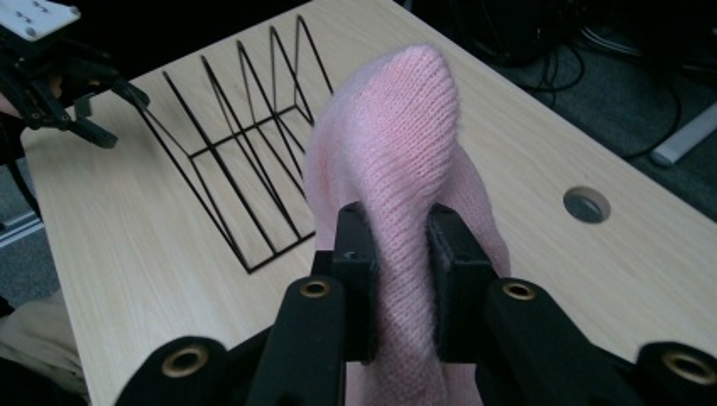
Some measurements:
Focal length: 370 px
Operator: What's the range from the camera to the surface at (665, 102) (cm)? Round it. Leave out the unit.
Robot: 142
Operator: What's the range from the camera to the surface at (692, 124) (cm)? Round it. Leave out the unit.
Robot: 131
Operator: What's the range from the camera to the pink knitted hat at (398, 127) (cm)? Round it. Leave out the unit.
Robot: 9
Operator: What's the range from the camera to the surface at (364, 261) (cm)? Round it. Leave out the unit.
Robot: 7
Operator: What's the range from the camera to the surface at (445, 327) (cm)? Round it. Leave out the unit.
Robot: 8
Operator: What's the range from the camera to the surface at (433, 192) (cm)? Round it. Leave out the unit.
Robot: 9
